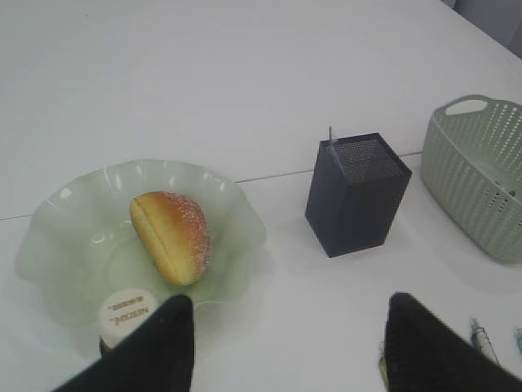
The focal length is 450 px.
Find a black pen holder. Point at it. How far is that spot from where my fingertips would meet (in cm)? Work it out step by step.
Where the fingertips would meet: at (291, 325), depth ≈ 12.0 cm
Black pen holder: at (360, 179), depth ≈ 43.3 cm
Ahead = object depth − fingertip depth = 43.3 − 12.0 = 31.3 cm
Right of the fingertips ≈ 7.2 cm
Down from the fingertips ≈ -5.7 cm
Distance = √(ahead² + right² + down²) = √(31.3² + 7.2² + (-5.7)²) = 32.6 cm
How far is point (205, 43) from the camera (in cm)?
83.4
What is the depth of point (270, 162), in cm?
61.0
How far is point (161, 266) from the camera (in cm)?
42.7
